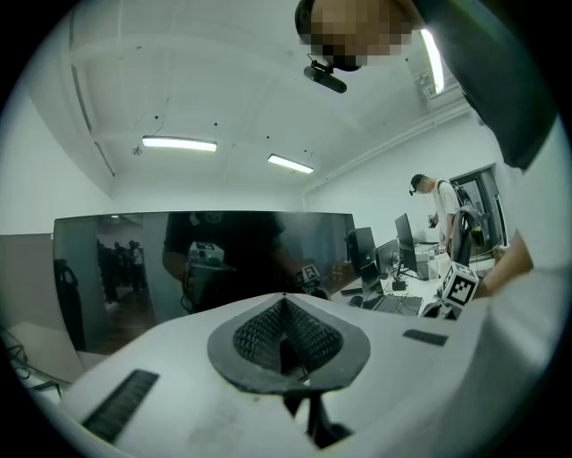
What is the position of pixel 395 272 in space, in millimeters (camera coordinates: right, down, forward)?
(952, 383, 952)

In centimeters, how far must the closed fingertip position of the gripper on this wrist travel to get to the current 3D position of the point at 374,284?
74.8

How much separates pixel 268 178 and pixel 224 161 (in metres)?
1.432

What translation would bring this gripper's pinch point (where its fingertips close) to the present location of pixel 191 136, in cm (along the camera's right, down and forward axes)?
(-176.9, -177.7, 181.0)

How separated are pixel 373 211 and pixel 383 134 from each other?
1.853 meters

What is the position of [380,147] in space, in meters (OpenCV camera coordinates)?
(2.053, -1.775, 2.318)

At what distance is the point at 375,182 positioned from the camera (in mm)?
2761

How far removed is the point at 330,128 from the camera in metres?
2.440

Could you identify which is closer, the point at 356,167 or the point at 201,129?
the point at 201,129

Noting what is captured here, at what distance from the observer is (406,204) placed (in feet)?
7.443

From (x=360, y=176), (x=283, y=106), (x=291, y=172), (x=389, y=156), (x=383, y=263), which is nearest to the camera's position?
(x=383, y=263)

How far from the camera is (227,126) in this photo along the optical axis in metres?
2.004

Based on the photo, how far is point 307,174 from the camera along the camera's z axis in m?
4.041

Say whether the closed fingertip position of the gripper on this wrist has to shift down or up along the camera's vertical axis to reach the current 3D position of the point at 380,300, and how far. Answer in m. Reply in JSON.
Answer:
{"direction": "down", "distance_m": 0.331}

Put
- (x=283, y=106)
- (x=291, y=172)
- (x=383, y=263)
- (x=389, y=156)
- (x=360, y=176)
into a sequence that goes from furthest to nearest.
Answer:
1. (x=291, y=172)
2. (x=360, y=176)
3. (x=389, y=156)
4. (x=283, y=106)
5. (x=383, y=263)

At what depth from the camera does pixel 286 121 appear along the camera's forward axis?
2171mm

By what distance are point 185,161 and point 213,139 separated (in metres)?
0.934

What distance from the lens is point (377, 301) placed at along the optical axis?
581 millimetres

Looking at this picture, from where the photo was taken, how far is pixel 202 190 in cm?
289.2

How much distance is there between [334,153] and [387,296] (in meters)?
3.669

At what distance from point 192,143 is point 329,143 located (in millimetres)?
2894

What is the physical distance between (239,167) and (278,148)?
1.086m

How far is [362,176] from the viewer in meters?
3.004

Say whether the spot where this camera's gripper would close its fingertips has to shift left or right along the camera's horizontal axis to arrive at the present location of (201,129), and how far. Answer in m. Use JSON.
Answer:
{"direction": "left", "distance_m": 1.534}

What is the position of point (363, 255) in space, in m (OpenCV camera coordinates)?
(0.724, 0.253, 1.150)

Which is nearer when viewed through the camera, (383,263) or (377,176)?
(383,263)

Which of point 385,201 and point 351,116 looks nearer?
point 351,116
